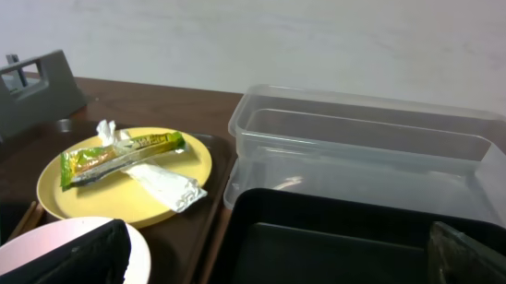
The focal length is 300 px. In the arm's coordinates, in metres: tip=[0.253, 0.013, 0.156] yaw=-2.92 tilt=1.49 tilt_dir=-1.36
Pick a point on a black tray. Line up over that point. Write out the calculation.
Black tray: pixel (316, 250)
Spot straight below the gripper: below the image
Error right in the image ≈ 0.049 m
Error up in the image ≈ 0.141 m
Image right, in the arm's axes = (cos(yaw), sin(yaw)) = (cos(-2.92), sin(-2.92)) = (-0.976, -0.220)
Image up, in the arm's axes = (-sin(yaw), cos(yaw)) = (0.220, -0.976)
Move = error right × image right + error up × image up = 0.049 × (-0.976, -0.220) + 0.141 × (0.220, -0.976) = (-0.017, -0.148) m
New position = tip + move = (0.253, 0.013) + (-0.017, -0.148) = (0.236, -0.135) m
Distance to move = √((-0.017)² + (-0.148)²) = 0.149 m
Lined up before moving (within 0.02 m)? 0.149 ≥ 0.02, so no
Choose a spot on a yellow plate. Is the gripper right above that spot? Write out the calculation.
Yellow plate: pixel (113, 198)
Spot straight below the gripper: below the image
Error right in the image ≈ -0.172 m
Error up in the image ≈ 0.188 m
Image right, in the arm's axes = (cos(yaw), sin(yaw)) = (cos(-2.92), sin(-2.92)) = (-0.976, -0.220)
Image up, in the arm's axes = (-sin(yaw), cos(yaw)) = (0.220, -0.976)
Move = error right × image right + error up × image up = -0.172 × (-0.976, -0.220) + 0.188 × (0.220, -0.976) = (0.209, -0.146) m
New position = tip + move = (0.253, 0.013) + (0.209, -0.146) = (0.462, -0.133) m
Distance to move = √(0.209² + (-0.146)²) = 0.255 m
Lined up (within 0.02 m)? 0.255 ≥ 0.02, so no
